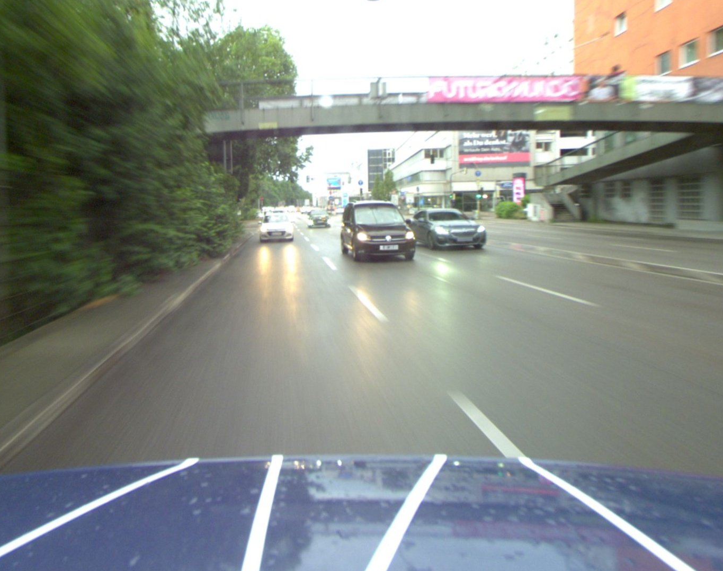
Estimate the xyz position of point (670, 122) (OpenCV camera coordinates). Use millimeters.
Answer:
(11610, -6412, 20243)

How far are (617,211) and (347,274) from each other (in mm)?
31414

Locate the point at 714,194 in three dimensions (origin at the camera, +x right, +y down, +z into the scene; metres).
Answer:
(17.93, -4.97, 28.35)

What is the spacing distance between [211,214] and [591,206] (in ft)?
114

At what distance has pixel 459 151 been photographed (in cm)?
7332

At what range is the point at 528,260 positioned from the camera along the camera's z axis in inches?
570

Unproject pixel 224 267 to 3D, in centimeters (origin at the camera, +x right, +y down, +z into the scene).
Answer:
(-425, -52, 1424)

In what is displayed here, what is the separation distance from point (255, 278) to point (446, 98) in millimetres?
10516

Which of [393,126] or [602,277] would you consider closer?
[602,277]

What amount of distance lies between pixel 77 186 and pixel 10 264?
147 centimetres

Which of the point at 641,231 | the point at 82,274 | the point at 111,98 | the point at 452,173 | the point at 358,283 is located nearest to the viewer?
the point at 111,98

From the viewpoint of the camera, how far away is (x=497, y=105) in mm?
18278

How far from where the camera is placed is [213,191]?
14422 millimetres

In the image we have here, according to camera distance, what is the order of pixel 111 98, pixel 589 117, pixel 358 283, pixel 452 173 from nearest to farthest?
pixel 111 98 < pixel 358 283 < pixel 589 117 < pixel 452 173

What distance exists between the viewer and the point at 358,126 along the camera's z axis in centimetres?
1714

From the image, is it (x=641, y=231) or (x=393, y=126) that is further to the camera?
(x=641, y=231)

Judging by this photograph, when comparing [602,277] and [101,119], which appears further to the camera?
[602,277]

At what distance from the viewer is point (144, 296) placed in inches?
335

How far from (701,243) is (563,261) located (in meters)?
10.6

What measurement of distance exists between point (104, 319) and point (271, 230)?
1749 cm

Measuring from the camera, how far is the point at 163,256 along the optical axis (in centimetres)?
1057

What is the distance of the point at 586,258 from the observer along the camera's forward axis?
14.7 m

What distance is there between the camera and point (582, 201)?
42.2m
